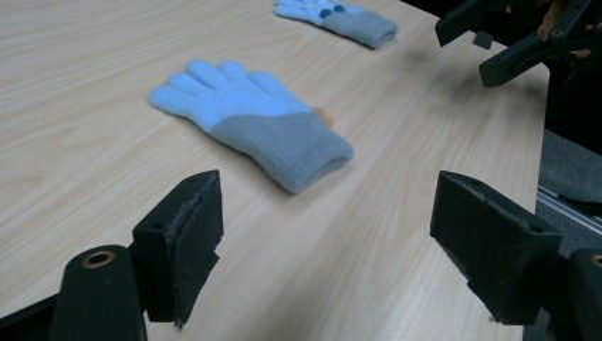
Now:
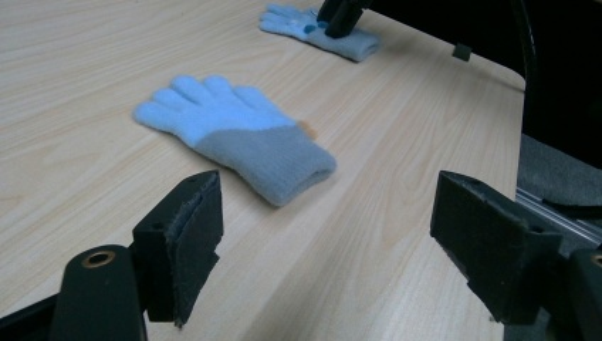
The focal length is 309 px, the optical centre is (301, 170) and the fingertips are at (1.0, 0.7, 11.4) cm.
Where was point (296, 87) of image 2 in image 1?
[311, 73]
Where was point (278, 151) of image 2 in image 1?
[294, 138]
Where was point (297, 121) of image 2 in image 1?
[313, 108]
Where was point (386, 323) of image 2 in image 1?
[403, 313]
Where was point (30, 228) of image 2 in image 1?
[50, 208]
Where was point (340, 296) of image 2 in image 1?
[355, 285]
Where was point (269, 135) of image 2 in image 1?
[285, 121]
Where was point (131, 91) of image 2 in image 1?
[146, 75]
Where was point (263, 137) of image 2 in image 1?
[279, 123]
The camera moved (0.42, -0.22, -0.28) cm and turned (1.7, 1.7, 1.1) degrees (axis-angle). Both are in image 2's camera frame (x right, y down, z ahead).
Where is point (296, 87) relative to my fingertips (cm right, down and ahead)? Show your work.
In image 1: (311, 73)
Lens distortion: small
Corrected for the turn = (311, 73) rotated by (-1.7, -1.7, -1.1) degrees = (300, 83)
Parallax in x = 300 - 296 = 4 px, too small to triangulate
Estimated depth ≈ 26.8 cm
Right of the camera = (x - centre x) × depth / focal length = (296 - 301) × 26.8 / 309 = -0.4 cm
Down from the camera = (y - centre y) × depth / focal length = (87 - 170) × 26.8 / 309 = -7.2 cm
Offset = (right, down, depth) - fingertips = (-0.4, -7.2, 26.8) - (1.0, 0.7, 11.4) = (-1.4, -7.9, 15.4) cm
Between the fingers? no
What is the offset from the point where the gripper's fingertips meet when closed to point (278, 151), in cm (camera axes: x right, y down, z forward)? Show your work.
In image 1: (294, 138)
Lens distortion: small
Corrected for the turn = (294, 138) rotated by (-1.7, -1.7, -1.1) degrees = (284, 147)
Parallax in x = 284 - 278 = 6 px, too small to triangulate
Estimated depth ≈ 18.4 cm
Right of the camera = (x - centre x) × depth / focal length = (278 - 301) × 18.4 / 309 = -1.4 cm
Down from the camera = (y - centre y) × depth / focal length = (151 - 170) × 18.4 / 309 = -1.1 cm
Offset = (right, down, depth) - fingertips = (-1.4, -1.1, 18.4) - (1.0, 0.7, 11.4) = (-2.4, -1.8, 7.0) cm
Between the fingers? no
